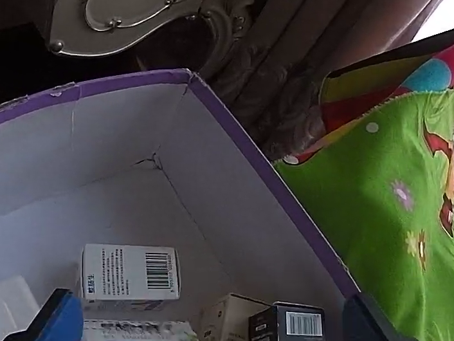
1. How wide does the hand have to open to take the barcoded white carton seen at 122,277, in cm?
4.5
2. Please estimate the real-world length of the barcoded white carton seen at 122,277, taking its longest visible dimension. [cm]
6.9
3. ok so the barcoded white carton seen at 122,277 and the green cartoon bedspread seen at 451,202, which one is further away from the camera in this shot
green cartoon bedspread
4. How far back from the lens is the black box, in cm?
23.0
